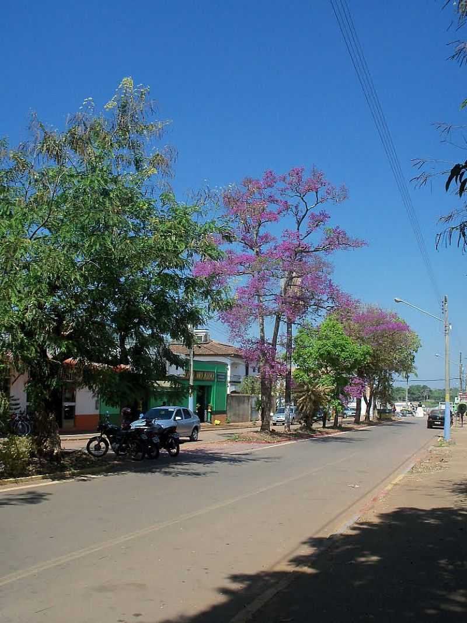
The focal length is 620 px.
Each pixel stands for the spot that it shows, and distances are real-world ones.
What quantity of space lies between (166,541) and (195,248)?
30.9ft

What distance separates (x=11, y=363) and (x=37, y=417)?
2.48 meters

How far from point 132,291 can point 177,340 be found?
315 cm

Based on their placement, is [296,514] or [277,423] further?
[277,423]

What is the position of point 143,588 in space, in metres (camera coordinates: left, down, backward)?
(0.93, 2.86, -6.45)

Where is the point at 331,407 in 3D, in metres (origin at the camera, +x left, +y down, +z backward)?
(-6.29, 6.16, -39.97)

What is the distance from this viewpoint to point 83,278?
47.7 feet

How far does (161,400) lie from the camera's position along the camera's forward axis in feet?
59.6

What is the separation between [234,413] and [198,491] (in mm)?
40751

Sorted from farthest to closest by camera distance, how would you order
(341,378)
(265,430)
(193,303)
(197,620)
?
1. (341,378)
2. (265,430)
3. (193,303)
4. (197,620)

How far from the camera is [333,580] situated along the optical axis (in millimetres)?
6805

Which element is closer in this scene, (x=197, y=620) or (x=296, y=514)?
(x=197, y=620)

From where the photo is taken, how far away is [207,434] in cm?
3631

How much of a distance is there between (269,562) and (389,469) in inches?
509

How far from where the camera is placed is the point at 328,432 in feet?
139

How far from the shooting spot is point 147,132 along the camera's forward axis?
16953 mm

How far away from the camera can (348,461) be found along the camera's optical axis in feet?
72.2

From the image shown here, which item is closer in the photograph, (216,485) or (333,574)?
(333,574)

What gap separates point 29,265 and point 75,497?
196 inches

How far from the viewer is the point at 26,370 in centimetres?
1571

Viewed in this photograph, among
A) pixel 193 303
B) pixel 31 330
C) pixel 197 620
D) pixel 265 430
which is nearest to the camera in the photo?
pixel 197 620

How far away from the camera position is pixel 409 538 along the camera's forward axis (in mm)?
8750

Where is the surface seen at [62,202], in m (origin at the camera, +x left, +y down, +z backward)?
(4.02, -2.54, -14.64)
